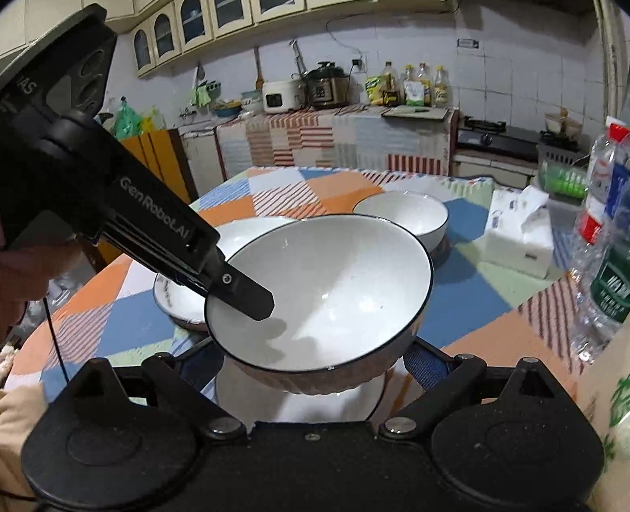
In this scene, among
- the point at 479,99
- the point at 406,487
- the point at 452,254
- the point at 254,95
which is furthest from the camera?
the point at 254,95

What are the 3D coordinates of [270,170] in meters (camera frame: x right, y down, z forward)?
(-0.117, -0.225, 0.760)

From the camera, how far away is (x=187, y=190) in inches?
32.18

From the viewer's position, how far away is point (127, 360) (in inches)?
11.30

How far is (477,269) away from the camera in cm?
33.0

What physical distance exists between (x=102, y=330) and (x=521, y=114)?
1852 millimetres

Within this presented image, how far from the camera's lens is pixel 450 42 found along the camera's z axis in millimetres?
1160

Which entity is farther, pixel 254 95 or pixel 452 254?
pixel 254 95

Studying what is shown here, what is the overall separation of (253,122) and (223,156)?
35.3 centimetres

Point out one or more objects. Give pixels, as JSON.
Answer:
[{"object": "white plate", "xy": [299, 403]}]

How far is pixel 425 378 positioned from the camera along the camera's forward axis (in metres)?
0.101

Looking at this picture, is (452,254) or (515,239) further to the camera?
(452,254)

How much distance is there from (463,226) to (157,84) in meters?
2.767

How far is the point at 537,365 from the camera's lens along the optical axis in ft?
0.237

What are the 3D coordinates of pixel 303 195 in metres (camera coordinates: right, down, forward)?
(-0.022, -0.119, 0.582)

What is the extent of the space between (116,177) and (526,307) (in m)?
0.363

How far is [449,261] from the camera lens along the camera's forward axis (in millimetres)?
353

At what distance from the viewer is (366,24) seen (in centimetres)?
130.5
